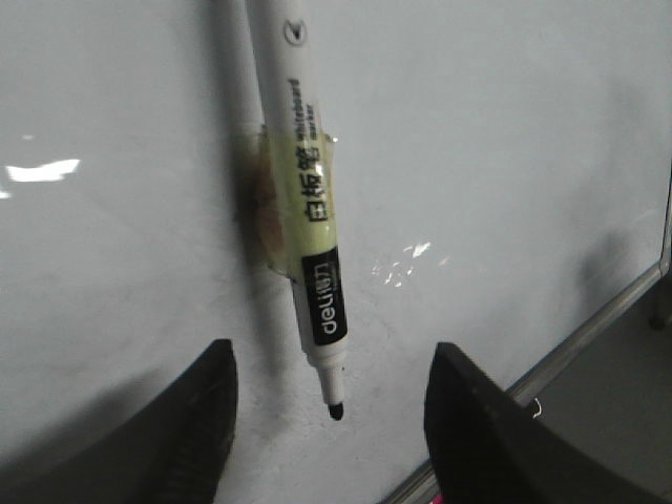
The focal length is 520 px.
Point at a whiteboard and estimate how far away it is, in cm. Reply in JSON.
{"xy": [502, 130], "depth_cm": 26.1}
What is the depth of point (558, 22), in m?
0.286
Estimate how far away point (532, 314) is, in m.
0.331
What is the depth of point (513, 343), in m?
0.317
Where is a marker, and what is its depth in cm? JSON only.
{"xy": [278, 26], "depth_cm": 11.6}
